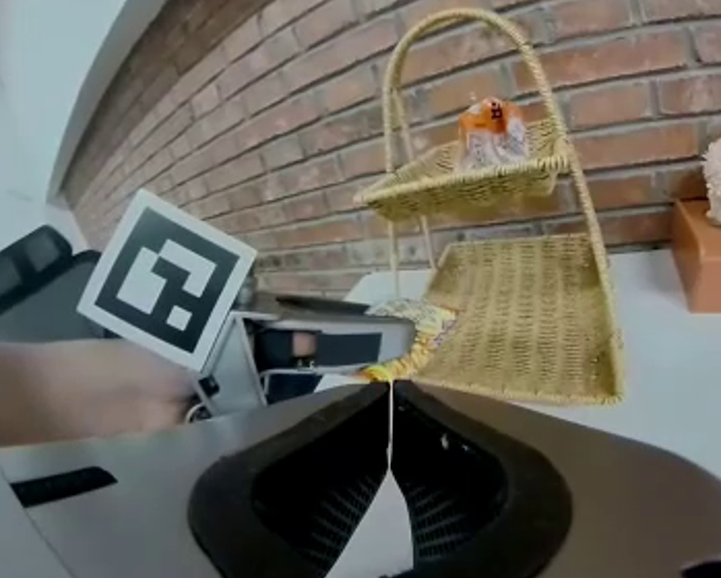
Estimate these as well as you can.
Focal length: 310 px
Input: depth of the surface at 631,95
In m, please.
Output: 0.250
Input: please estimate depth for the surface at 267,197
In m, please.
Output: 0.653
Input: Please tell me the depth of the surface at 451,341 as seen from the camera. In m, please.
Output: 0.353
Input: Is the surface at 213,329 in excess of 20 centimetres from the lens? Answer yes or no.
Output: No.
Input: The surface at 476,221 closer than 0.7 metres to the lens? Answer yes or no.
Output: Yes.
